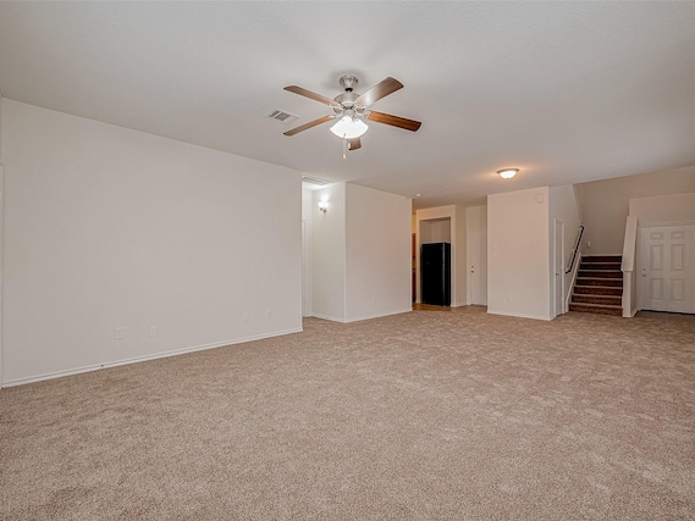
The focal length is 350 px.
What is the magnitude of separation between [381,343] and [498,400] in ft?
7.04

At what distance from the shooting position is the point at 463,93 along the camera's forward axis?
10.00 ft

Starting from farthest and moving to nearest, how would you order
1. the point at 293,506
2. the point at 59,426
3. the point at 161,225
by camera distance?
the point at 161,225 > the point at 59,426 > the point at 293,506

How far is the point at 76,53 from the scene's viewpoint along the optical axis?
253cm

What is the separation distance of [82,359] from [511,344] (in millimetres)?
5076

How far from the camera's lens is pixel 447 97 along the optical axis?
3117 mm

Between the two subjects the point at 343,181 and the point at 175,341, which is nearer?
the point at 175,341

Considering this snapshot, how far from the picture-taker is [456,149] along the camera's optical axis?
4.57 m

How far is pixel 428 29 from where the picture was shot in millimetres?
2212

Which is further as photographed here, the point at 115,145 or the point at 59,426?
the point at 115,145

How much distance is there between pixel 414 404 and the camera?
2812 mm

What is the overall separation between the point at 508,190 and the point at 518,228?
31.6 inches

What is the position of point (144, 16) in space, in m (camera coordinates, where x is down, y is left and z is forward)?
(-1.48, 1.22, 2.14)

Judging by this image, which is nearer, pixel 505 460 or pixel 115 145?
pixel 505 460

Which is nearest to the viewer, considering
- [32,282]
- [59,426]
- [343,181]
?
[59,426]

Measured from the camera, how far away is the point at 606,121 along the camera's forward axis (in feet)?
11.8

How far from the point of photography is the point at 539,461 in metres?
2.00

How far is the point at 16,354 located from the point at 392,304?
5.86m

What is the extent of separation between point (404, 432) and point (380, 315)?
192 inches

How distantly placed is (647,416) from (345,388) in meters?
2.31

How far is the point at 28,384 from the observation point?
10.8 feet

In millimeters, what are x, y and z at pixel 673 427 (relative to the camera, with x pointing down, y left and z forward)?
(1147, -2239, 2381)

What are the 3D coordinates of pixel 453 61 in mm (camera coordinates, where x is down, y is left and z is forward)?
(-1458, -780, 2562)
